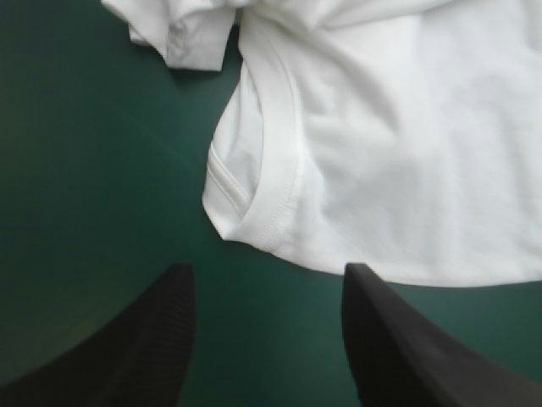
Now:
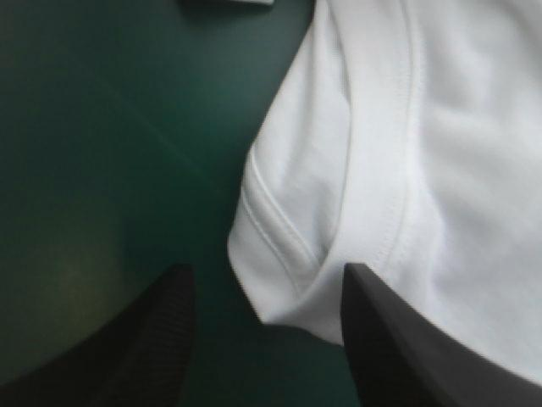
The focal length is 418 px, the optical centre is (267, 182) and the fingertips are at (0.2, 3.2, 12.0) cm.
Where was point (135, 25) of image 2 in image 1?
[147, 86]
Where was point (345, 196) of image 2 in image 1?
[262, 161]
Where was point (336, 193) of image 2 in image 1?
[257, 160]
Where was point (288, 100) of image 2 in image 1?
[228, 116]
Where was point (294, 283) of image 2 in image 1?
[238, 213]
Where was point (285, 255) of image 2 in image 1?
[232, 197]
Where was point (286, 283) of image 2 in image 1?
[234, 214]
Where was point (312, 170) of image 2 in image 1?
[243, 148]
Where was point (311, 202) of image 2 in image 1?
[243, 165]
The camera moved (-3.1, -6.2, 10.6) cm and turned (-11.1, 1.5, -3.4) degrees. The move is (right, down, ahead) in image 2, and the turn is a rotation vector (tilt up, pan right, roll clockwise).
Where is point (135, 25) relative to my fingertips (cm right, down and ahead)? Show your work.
Match in image 1: (147, 86)
Lens distortion: small
Corrected for the turn = (147, 86) rotated by (11.1, -1.5, 3.4) degrees = (135, -14)
Shift in y = -14 - 25 = -39 px
Pixels from centre = -14 - 182 = -196 px
Depth = (focal length * move down - pixels from centre * move ahead) / shift = (418 * (-6.2) - (-196) * 10.6) / (-39) = (-2591.6 - (-2077.6)) / (-39) = -514 / (-39) = 13.2 cm
Right of the camera = (x - centre x) * depth / focal length = (135 - 267) * 13.2 / 418 = -4.2 cm
Down from the camera = (y - centre y) * depth / focal length = (25 - 182) * 13.2 / 418 = -5.0 cm
Offset = (right, down, depth) - fingertips = (-4.2, -5.0, 13.2) - (0.2, 3.2, 12.0) = (-4.4, -8.2, 1.2) cm
Between the fingers? no
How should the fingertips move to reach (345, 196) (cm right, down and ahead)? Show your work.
Match in image 1: (262, 161)
Lens distortion: small
Corrected for the turn = (262, 161) rotated by (11.1, -1.5, 3.4) degrees = (254, 77)
Shift in y = 77 - 196 = -119 px
Pixels from centre = 77 - 182 = -105 px
Depth = (focal length * move down - pixels from centre * move ahead) / shift = (418 * (-6.2) - (-105) * 10.6) / (-119) = (-2591.6 - (-1113)) / (-119) = -1478.6 / (-119) = 12.4 cm
Right of the camera = (x - centre x) * depth / focal length = (345 - 267) * 12.4 / 418 = 2.3 cm
Down from the camera = (y - centre y) * depth / focal length = (196 - 182) * 12.4 / 418 = 0.4 cm
Offset = (right, down, depth) - fingertips = (2.3, 0.4, 12.4) - (0.2, 3.2, 12.0) = (2.1, -2.8, 0.4) cm
Between the fingers? no
